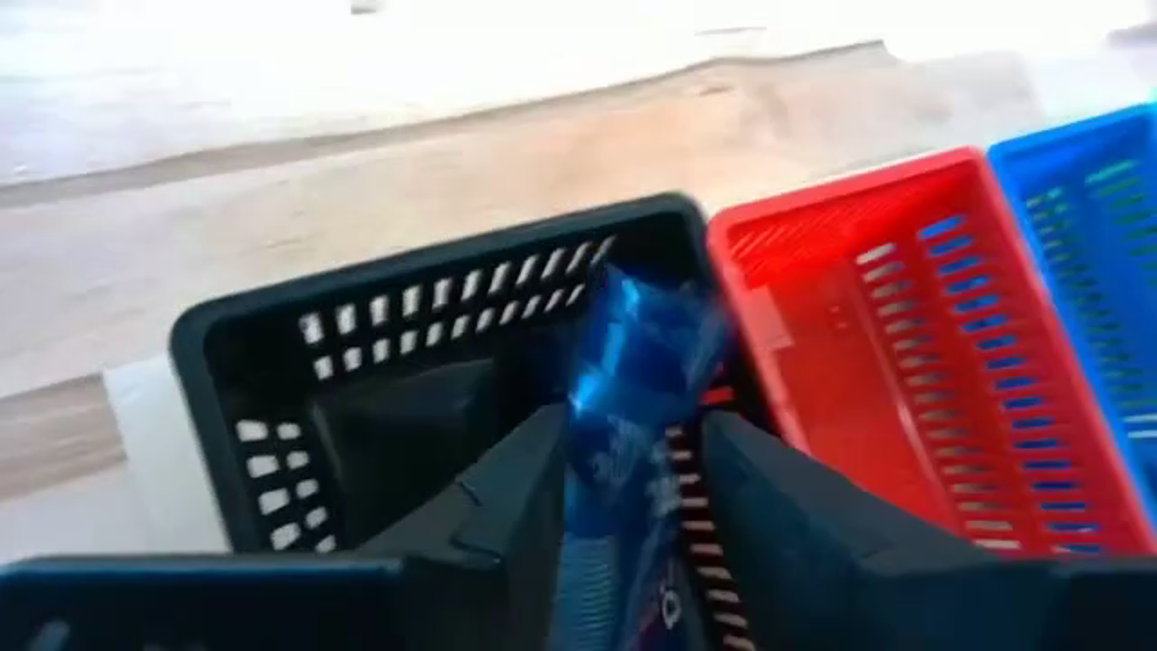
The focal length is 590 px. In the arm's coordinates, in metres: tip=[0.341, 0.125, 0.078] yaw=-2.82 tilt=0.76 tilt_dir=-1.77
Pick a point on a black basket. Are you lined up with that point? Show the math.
Black basket: at (253, 335)
Going straight down, the gripper lands at: (520, 459)
Error right in the image ≈ -0.068 m
Error up in the image ≈ 0.020 m
Image right, in the arm's axes = (cos(yaw), sin(yaw)) = (cos(-2.82), sin(-2.82)) = (-0.949, -0.316)
Image up, in the arm's axes = (-sin(yaw), cos(yaw)) = (0.316, -0.949)
Move = error right × image right + error up × image up = -0.068 × (-0.949, -0.316) + 0.020 × (0.316, -0.949) = (0.071, 0.003) m
New position = tip + move = (0.341, 0.125) + (0.071, 0.003) = (0.412, 0.128) m
Distance to move = √(0.071² + 0.003²) = 0.071 m
Lined up (within 0.02 m)? 0.071 ≥ 0.02, so no
